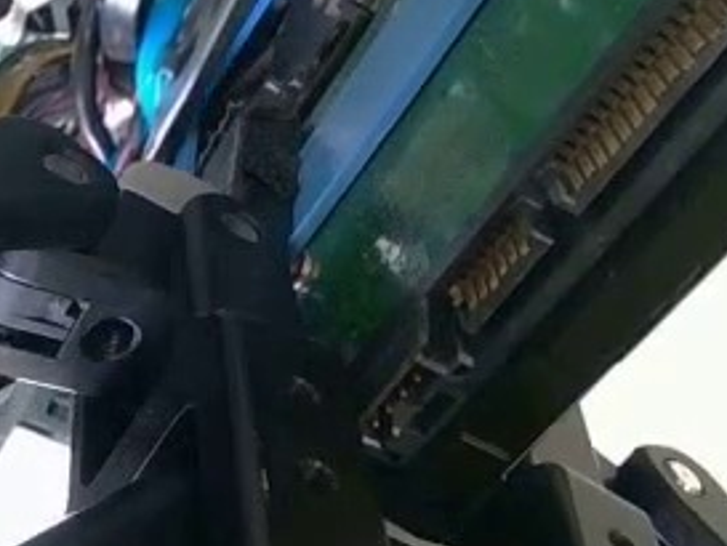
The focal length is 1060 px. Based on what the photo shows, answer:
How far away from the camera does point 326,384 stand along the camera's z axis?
93 millimetres

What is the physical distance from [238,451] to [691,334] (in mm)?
365

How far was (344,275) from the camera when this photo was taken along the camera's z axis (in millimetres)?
123

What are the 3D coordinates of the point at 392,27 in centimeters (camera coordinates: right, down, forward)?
(0.4, -3.1, 13.5)

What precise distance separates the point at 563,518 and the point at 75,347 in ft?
0.162

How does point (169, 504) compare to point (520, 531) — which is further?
point (520, 531)

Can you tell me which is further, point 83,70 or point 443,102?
point 83,70

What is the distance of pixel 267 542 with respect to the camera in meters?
0.073

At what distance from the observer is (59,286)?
10.1 cm

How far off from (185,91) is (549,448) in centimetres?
11.0

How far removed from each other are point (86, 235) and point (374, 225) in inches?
1.34

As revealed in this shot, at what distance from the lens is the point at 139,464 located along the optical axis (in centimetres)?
9.8

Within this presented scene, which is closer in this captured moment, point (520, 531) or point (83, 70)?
point (520, 531)

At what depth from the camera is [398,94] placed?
0.405 ft

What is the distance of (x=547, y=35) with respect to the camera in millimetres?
104

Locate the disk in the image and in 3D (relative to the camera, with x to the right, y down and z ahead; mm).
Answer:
(587, 70), at (20, -18, 97)

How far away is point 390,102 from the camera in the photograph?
12.5cm

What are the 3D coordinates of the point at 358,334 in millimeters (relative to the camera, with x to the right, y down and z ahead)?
(-1, 7, 116)
